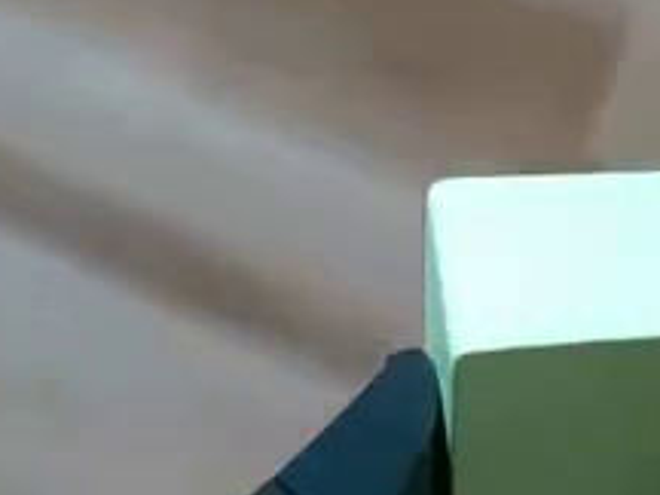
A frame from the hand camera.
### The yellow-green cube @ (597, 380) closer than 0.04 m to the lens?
No.

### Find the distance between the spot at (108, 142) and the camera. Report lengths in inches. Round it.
~9 in.

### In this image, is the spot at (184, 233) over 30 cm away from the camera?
No.

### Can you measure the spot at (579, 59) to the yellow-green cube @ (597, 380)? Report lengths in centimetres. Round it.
~12 cm.

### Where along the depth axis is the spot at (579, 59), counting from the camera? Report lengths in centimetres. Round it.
~19 cm.

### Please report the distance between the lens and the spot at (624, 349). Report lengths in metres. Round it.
~0.08 m.

